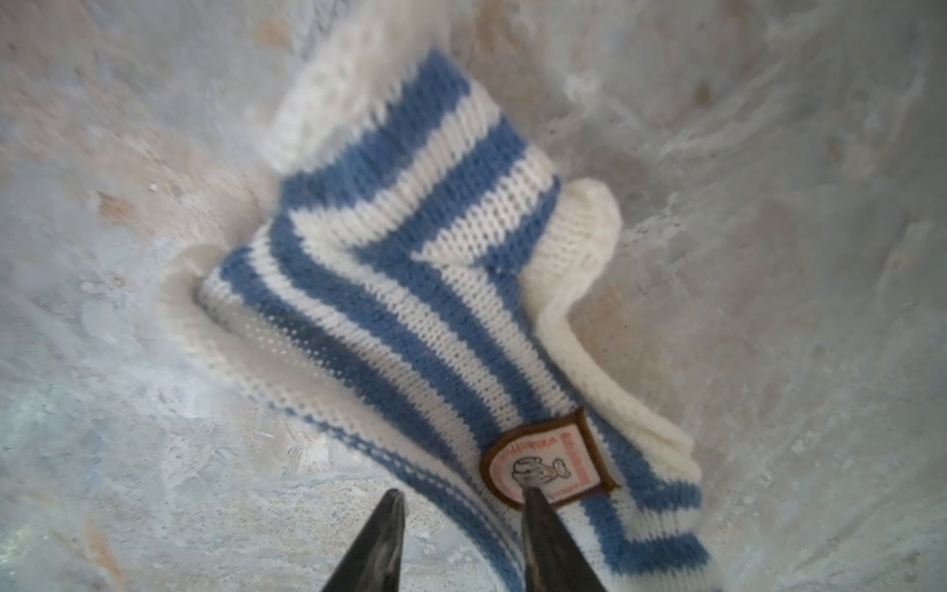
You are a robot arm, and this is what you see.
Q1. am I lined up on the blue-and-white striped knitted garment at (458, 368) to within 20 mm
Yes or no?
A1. No.

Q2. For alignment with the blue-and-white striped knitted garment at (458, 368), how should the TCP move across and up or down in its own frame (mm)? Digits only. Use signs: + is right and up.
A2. (2, 36)

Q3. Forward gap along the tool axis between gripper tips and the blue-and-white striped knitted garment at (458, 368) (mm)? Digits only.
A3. 12

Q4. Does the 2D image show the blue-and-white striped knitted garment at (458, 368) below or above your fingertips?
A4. Above.

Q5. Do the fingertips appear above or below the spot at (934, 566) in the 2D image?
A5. Above.

